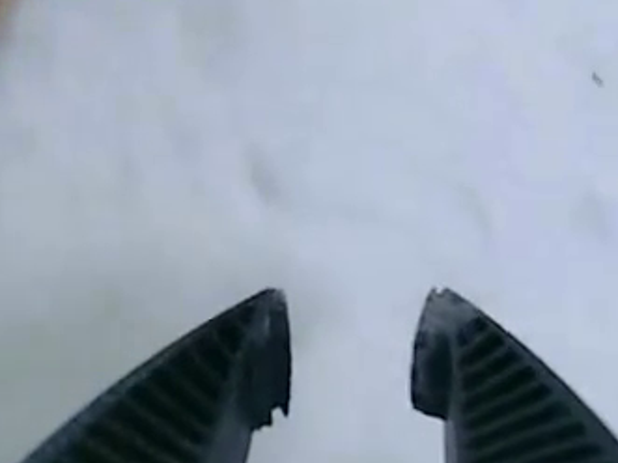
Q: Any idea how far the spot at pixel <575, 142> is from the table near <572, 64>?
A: 1.6 cm
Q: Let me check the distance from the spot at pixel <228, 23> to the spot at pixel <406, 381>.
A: 8.3 cm
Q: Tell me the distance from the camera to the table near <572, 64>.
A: 17.5 cm
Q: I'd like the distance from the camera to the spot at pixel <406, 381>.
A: 17.4 cm
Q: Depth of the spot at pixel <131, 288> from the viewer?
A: 17.6 cm
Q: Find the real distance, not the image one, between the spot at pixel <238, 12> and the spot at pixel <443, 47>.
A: 4.4 cm
